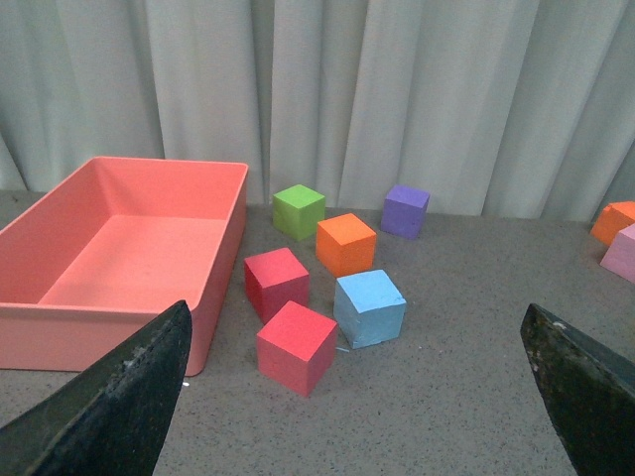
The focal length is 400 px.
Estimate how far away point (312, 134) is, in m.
0.654
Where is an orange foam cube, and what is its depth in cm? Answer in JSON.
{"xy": [344, 240], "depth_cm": 53.1}
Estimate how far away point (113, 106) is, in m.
0.632
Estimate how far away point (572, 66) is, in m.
0.590
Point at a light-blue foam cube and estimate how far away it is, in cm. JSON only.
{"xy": [369, 311], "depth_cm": 42.3}
